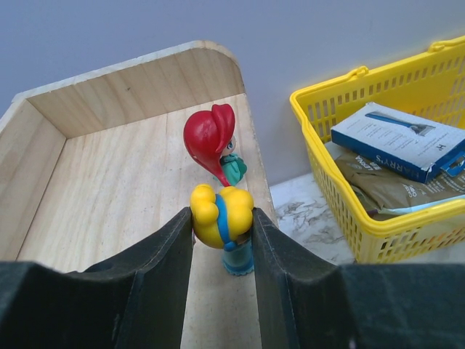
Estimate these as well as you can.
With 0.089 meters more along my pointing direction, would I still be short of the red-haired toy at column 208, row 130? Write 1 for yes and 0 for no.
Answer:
0
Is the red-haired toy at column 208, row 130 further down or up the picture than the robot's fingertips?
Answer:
up
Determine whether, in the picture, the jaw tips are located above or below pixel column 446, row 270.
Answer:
above
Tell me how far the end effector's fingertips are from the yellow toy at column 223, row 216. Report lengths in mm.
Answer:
about 21 millimeters
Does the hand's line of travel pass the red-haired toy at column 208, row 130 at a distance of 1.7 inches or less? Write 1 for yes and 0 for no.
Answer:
1
